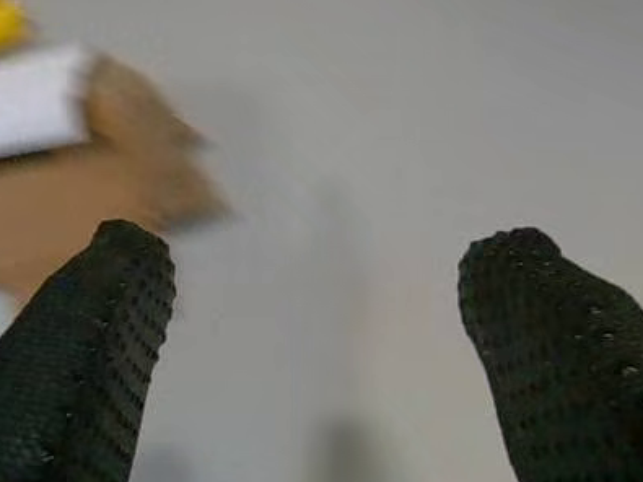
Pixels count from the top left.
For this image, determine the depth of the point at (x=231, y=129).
The estimated depth of the point at (x=231, y=129) from the camera is 0.254 meters.
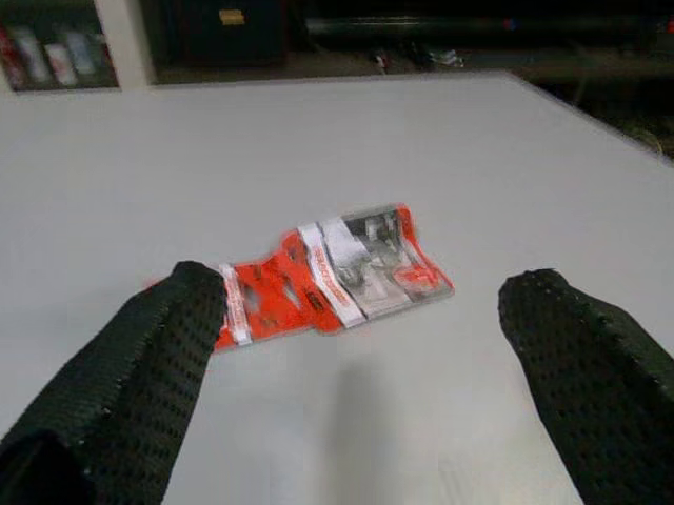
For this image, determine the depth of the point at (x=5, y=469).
The estimated depth of the point at (x=5, y=469) from the camera is 0.046 meters.
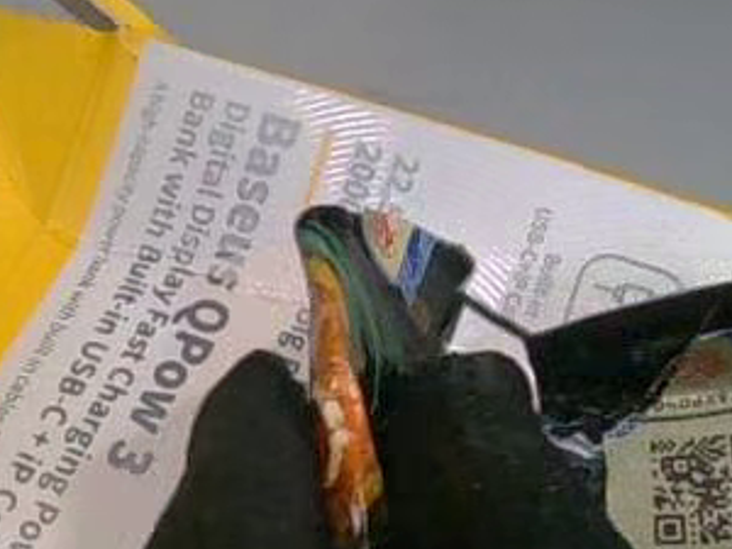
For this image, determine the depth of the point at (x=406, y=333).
The estimated depth of the point at (x=406, y=333) from the camera is 0.108 meters.
